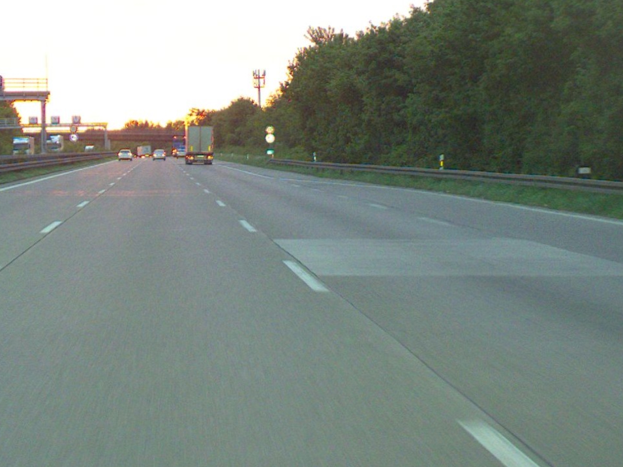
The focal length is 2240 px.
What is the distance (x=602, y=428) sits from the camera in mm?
12094

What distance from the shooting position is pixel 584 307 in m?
20.7

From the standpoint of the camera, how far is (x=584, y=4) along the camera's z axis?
7169 cm

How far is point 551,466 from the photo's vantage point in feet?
34.8

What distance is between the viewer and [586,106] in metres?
73.4

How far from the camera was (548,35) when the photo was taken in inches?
3155

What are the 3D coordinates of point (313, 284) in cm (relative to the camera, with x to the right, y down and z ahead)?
(2, 54, 2389)

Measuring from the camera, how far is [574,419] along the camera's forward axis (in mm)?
12446

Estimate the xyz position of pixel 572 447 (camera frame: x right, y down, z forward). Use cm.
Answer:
(131, 107, 1142)

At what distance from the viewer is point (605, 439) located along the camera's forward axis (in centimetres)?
1164

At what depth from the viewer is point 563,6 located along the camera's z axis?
7979 cm
